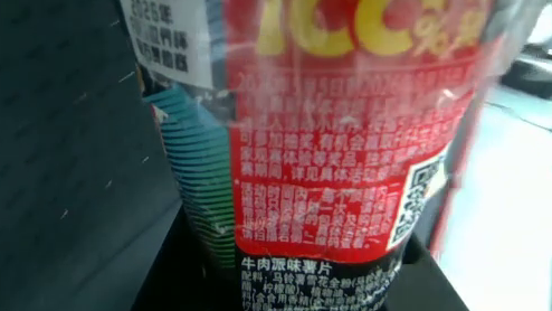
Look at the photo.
| viewer distance to point 92,292 | 14.0 inches |
| point 56,211 depth estimate | 11.9 inches |
| point 105,247 z distance from camera | 14.7 inches |
| distance camera to point 112,302 | 13.8 inches |
| range point 129,272 to point 20,269 | 4.3 inches |
| point 20,269 z distance from camera | 11.4 inches |
| point 129,272 camera depth | 14.9 inches |
